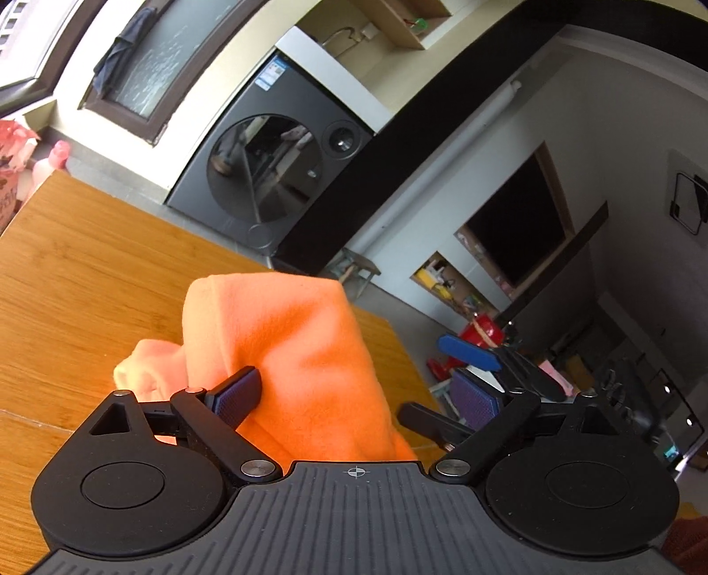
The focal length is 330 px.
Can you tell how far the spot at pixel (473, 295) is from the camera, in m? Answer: Approx. 3.6 meters.
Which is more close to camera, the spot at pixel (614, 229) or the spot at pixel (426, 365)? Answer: The spot at pixel (426, 365).
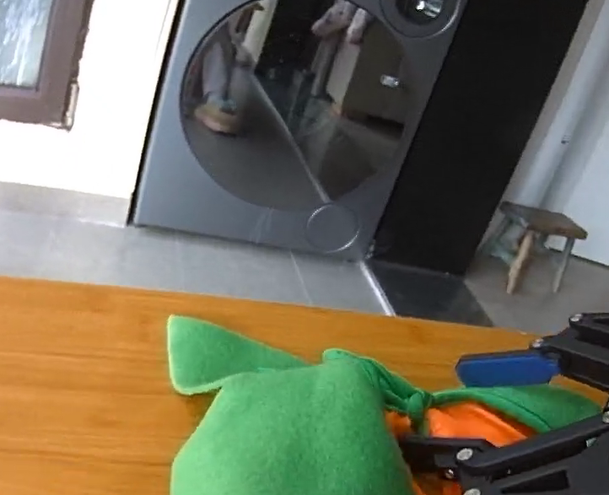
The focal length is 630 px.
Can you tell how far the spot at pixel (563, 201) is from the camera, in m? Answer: Approx. 2.3 meters.
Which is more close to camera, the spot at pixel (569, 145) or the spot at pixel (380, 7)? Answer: The spot at pixel (380, 7).
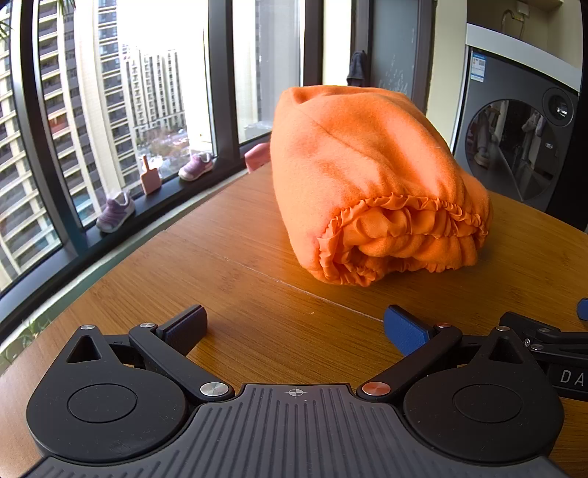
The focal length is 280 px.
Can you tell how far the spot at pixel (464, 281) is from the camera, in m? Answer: Approx. 0.2 meters.
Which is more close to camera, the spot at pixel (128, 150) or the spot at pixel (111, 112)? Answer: The spot at pixel (111, 112).
